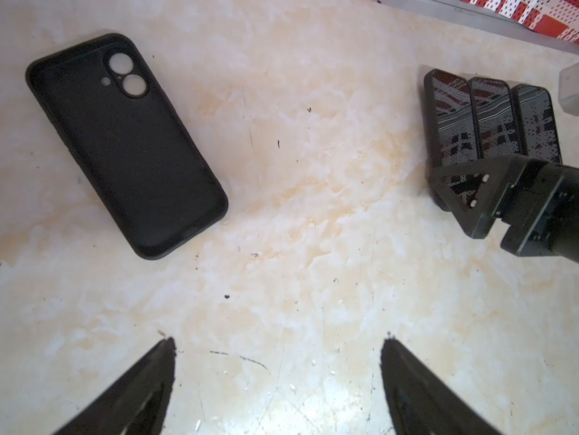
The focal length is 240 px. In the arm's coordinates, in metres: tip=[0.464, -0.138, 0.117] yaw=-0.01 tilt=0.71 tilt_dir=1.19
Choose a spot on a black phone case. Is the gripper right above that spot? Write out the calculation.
Black phone case: pixel (125, 135)
Spot straight below the gripper: (234, 309)
Error right in the picture ≈ -0.086 m
Error up in the picture ≈ 0.121 m
Picture right, in the arm's axes = (cos(yaw), sin(yaw)) = (cos(-0.01), sin(-0.01)) = (1.000, -0.010)
Picture up, in the arm's axes = (-sin(yaw), cos(yaw)) = (0.010, 1.000)
Move = error right · picture right + error up · picture up = -0.086 · (1.000, -0.010) + 0.121 · (0.010, 1.000) = (-0.085, 0.122) m
Target = tip + move = (0.464, -0.138) + (-0.085, 0.122) = (0.379, -0.016) m
Distance to move = √((-0.085)² + 0.122²) = 0.149 m
Lined up (within 0.02 m)? 0.149 ≥ 0.02, so no
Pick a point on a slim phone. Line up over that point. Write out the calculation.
Slim phone: pixel (452, 147)
Spot straight below the gripper: (234, 309)
Error right in the picture ≈ 0.237 m
Error up in the picture ≈ 0.150 m
Picture right, in the arm's axes = (cos(yaw), sin(yaw)) = (cos(-0.01), sin(-0.01)) = (1.000, -0.010)
Picture up, in the arm's axes = (-sin(yaw), cos(yaw)) = (0.010, 1.000)
Move = error right · picture right + error up · picture up = 0.237 · (1.000, -0.010) + 0.150 · (0.010, 1.000) = (0.238, 0.148) m
Target = tip + move = (0.464, -0.138) + (0.238, 0.148) = (0.702, 0.010) m
Distance to move = √(0.238² + 0.148²) = 0.280 m
Lined up before moving (within 0.02 m)? 0.280 ≥ 0.02, so no
